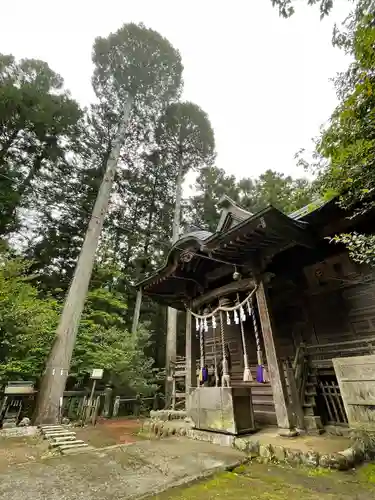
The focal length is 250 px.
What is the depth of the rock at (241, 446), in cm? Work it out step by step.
Opposite edges: (233, 444), (248, 444)
Actual size ≈ 26.9 cm
Apparent size = 248 - 233 = 15 px
Distance = focal length · actual size / apparent size = 250 · 26.9 / 15 = 448.3 cm
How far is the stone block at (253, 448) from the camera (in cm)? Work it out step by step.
Opposite edges: (252, 440), (252, 456)
Actual size ≈ 25.7 cm
Apparent size = 456 - 440 = 16 px
Distance = focal length · actual size / apparent size = 250 · 25.7 / 16 = 401.6 cm
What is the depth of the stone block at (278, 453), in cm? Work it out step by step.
Opposite edges: (278, 445), (278, 461)
Actual size ≈ 23.3 cm
Apparent size = 461 - 445 = 16 px
Distance = focal length · actual size / apparent size = 250 · 23.3 / 16 = 364.1 cm
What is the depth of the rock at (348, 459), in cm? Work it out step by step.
Opposite edges: (344, 449), (351, 466)
Actual size ≈ 25.4 cm
Apparent size = √((351 - 344)² + (466 - 449)²) = 18 px
Distance = focal length · actual size / apparent size = 250 · 25.4 / 18 = 352.8 cm
